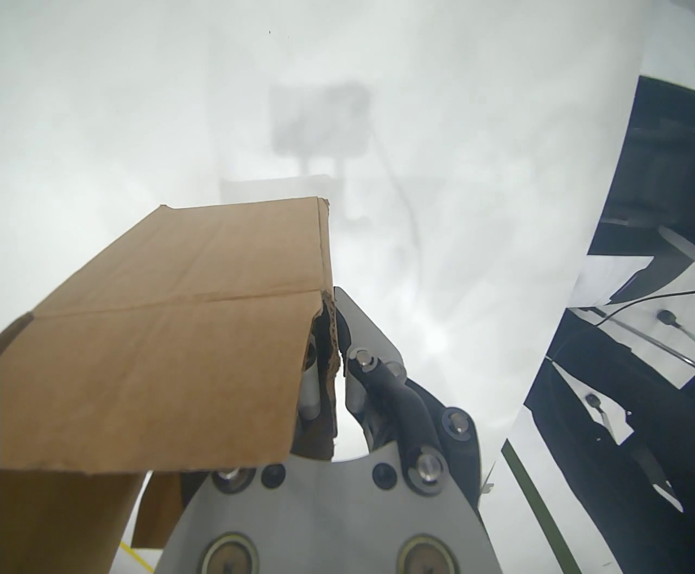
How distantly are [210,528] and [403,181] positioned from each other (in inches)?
8.24

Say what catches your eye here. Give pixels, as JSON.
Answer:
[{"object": "carton", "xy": [164, 337]}]

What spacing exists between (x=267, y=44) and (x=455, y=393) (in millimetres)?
358

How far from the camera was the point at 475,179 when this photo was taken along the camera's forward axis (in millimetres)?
196

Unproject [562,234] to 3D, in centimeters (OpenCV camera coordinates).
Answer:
(20.5, -5.1, 22.1)

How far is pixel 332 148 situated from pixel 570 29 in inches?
7.38

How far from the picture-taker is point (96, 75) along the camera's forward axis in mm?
151

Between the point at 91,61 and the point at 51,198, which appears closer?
the point at 91,61

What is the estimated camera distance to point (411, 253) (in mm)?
220

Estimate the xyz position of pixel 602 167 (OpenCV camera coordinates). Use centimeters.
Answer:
(22.5, -10.3, 19.8)

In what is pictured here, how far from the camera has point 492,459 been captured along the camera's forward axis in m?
0.371

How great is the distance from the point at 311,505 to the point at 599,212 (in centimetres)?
31.2

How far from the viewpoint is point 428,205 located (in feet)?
0.665

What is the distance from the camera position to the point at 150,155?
17.5 centimetres

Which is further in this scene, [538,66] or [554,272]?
[554,272]

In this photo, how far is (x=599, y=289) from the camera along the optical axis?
49.5 cm

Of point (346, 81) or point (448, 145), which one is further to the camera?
point (448, 145)

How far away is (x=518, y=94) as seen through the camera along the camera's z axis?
0.172 meters
